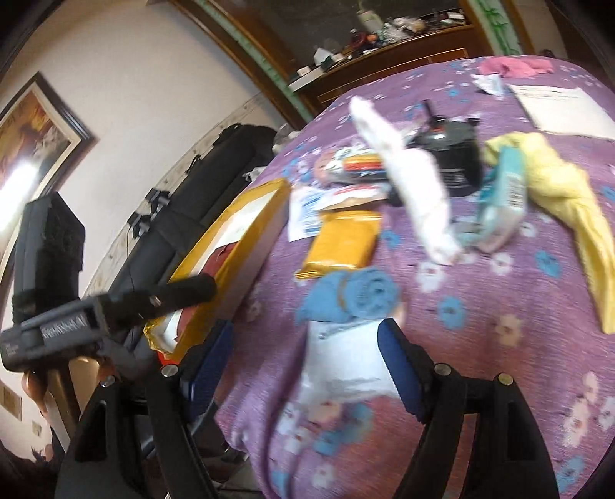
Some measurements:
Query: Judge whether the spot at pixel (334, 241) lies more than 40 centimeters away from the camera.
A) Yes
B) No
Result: B
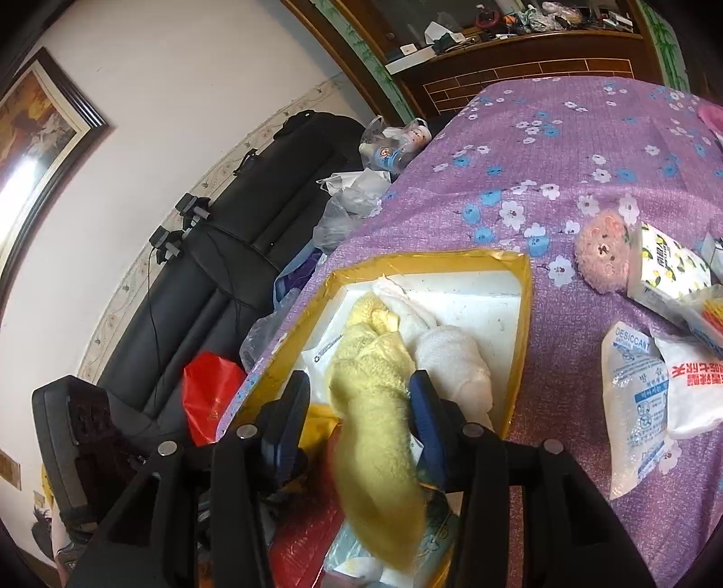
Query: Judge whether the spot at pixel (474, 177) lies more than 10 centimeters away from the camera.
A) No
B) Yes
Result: B
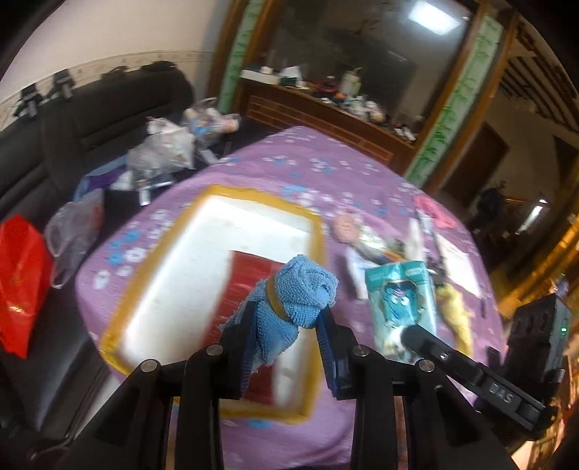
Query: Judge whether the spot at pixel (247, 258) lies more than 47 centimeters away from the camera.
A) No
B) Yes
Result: A
